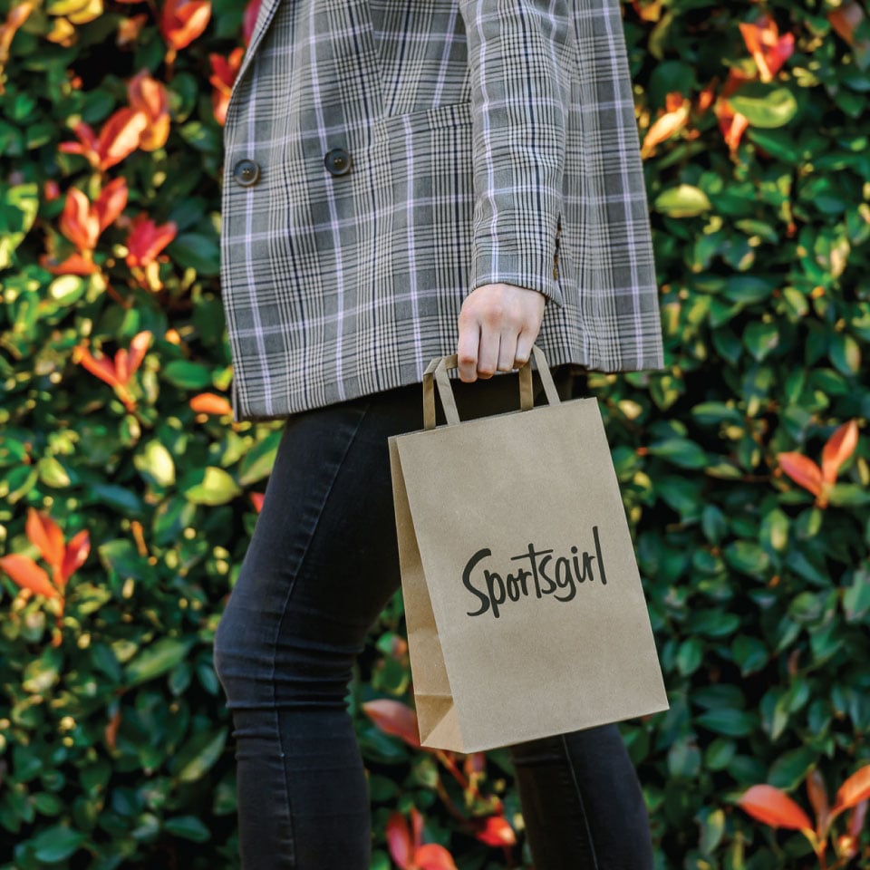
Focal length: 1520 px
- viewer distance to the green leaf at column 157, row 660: 174 cm
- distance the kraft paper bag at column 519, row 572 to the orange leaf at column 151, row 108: 86 cm
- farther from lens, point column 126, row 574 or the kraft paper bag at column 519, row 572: Point column 126, row 574
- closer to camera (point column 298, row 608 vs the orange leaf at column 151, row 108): Point column 298, row 608
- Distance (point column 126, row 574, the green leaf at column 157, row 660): 11 cm
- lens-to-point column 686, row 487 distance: 178 cm
